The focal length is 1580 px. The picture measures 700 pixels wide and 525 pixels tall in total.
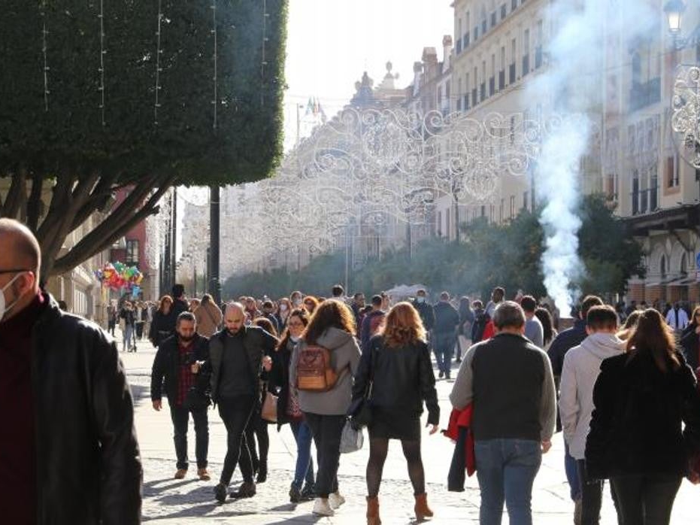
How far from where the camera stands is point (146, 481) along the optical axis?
14.1m

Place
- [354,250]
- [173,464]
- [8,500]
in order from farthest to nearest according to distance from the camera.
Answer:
[354,250], [173,464], [8,500]

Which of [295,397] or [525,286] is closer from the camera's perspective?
[295,397]

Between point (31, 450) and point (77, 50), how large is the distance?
2200 cm

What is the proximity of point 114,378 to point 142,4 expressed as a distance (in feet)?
72.4

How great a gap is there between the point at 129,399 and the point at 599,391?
403 centimetres

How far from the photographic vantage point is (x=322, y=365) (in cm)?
1193

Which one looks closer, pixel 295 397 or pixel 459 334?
pixel 295 397

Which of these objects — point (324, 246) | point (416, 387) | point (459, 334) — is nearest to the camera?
point (416, 387)

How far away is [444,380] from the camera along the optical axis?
3024 centimetres

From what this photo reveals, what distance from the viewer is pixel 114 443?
4789mm

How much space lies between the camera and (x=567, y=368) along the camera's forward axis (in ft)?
33.2

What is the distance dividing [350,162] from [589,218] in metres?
14.8

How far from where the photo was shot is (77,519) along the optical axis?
4.69 meters

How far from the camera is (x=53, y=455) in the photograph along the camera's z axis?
15.3 feet

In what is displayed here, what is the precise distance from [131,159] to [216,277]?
16.5 ft

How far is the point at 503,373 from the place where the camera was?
9432mm

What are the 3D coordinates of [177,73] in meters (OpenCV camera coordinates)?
(-2.90, -3.17, 26.49)

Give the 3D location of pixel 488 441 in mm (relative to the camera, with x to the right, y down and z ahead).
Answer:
(826, 1071, 9402)

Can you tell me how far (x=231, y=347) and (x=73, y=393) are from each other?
856 cm

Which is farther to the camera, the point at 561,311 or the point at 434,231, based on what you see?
the point at 434,231

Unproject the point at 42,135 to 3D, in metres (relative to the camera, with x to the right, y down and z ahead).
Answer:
(-5.02, -2.07, 25.85)

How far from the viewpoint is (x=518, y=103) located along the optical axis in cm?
5956
